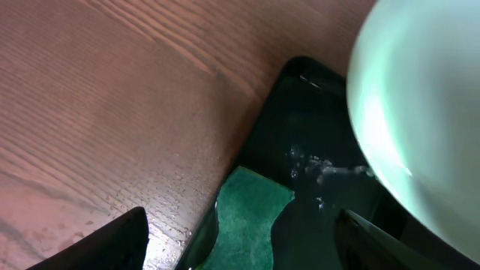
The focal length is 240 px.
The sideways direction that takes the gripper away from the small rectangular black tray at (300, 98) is left.
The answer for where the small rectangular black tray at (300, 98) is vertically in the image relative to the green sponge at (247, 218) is up.
